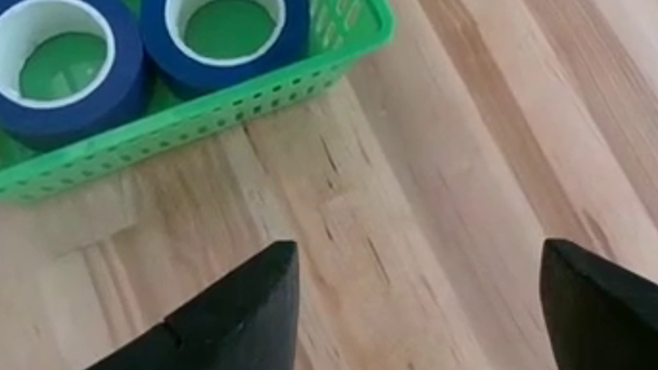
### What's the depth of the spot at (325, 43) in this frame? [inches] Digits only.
9.5

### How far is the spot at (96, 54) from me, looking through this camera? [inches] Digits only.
9.6

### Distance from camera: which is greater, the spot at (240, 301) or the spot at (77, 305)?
spot at (77, 305)

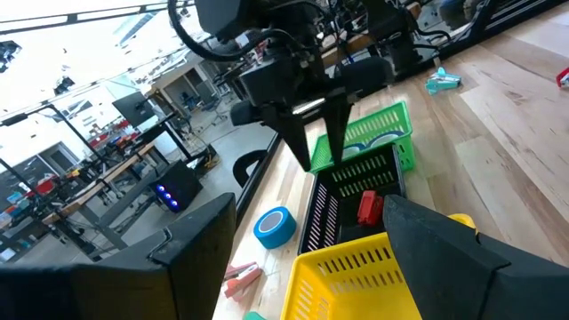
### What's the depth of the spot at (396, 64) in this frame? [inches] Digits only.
26.4

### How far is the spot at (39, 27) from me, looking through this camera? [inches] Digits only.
122.9

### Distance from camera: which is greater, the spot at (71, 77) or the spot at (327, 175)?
spot at (71, 77)

